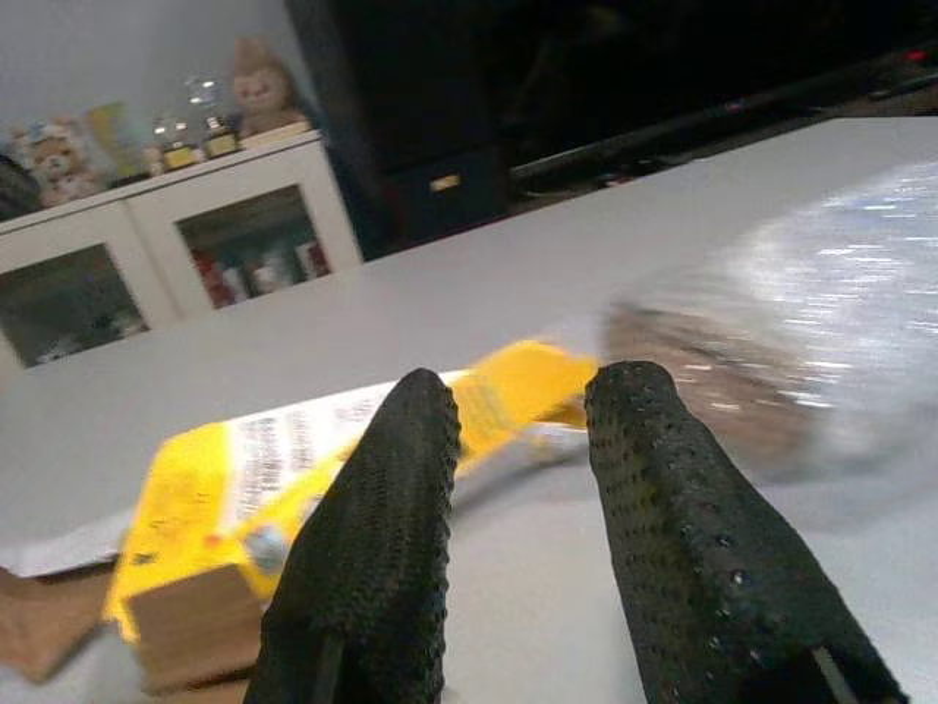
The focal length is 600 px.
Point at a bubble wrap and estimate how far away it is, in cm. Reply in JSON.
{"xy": [831, 286], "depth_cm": 23.2}
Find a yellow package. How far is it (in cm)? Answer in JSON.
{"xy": [232, 490], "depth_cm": 27.4}
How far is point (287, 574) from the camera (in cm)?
6.4
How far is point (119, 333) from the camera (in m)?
1.16
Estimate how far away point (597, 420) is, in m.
0.10
